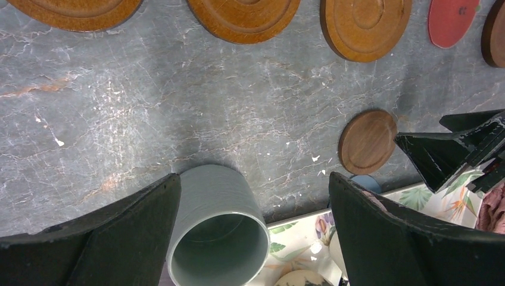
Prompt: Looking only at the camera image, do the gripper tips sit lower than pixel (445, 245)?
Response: No.

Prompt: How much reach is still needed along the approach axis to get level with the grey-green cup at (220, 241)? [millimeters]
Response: 23 millimeters from the fingertips.

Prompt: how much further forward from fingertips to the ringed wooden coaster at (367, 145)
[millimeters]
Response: About 130 millimeters along the axis.

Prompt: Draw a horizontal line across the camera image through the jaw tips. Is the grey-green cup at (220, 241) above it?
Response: No.

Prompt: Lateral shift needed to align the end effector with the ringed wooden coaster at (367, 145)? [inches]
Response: Close to 5.8 inches right.

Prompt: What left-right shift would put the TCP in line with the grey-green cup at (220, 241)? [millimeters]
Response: 41 millimeters left, more or less.

